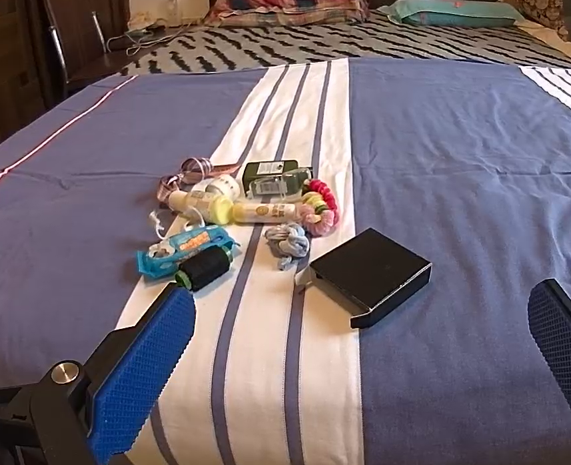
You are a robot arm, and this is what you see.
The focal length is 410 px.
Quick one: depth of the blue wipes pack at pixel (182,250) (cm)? Around 38.3 centimeters.
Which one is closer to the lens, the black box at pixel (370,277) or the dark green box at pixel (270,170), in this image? It looks like the black box is nearer.
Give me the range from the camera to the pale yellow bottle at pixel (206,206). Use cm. 42.0 centimeters or so.
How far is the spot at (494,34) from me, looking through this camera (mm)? 1244 millimeters from the camera.
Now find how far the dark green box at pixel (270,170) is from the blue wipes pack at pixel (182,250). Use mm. I get 146 millimeters.
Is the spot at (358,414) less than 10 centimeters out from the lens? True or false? false
